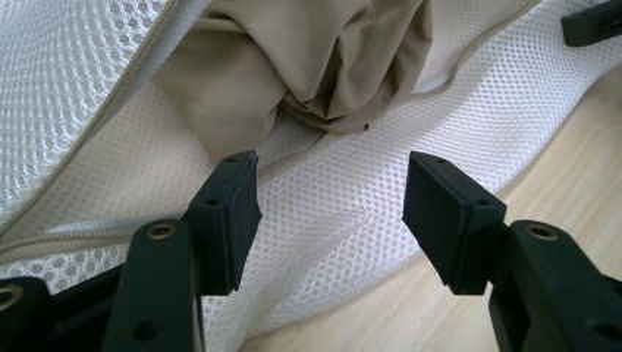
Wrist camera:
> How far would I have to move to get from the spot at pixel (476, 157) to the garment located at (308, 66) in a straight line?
approx 0.124 metres
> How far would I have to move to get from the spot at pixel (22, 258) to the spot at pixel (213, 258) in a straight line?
approx 0.057 metres
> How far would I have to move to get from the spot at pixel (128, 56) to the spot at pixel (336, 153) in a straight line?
approx 0.110 metres
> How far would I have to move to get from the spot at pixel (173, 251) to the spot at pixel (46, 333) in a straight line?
approx 0.024 metres
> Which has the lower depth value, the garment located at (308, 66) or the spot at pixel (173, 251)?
It looks like the spot at pixel (173, 251) is nearer.
